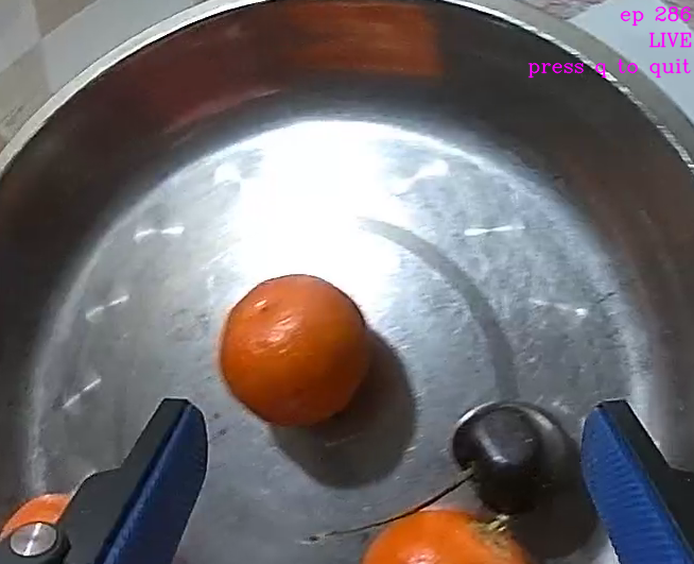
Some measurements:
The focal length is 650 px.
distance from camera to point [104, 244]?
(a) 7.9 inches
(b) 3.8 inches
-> a
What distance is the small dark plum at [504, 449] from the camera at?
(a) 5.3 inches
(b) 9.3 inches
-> a
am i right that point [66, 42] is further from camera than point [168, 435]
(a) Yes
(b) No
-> a
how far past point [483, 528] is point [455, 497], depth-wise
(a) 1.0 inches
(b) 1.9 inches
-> a
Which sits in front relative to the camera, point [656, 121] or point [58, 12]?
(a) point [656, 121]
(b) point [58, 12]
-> a
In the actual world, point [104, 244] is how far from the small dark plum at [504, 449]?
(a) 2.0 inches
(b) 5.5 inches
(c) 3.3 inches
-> b
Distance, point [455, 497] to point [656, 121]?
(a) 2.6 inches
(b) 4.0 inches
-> b
